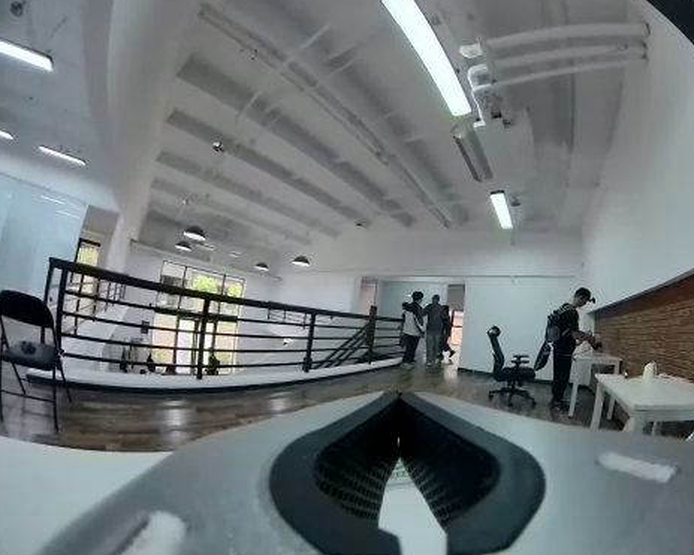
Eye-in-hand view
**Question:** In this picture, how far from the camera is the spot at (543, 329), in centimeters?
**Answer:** roughly 314.6 centimeters

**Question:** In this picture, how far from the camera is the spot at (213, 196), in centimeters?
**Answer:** roughly 540.6 centimeters

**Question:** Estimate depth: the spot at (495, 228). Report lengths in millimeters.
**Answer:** roughly 4217 millimeters

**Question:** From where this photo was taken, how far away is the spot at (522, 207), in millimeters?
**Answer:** roughly 3287 millimeters

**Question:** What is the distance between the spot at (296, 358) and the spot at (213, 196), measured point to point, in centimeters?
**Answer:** roughly 473.1 centimeters

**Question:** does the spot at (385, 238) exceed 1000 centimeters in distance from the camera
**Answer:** no

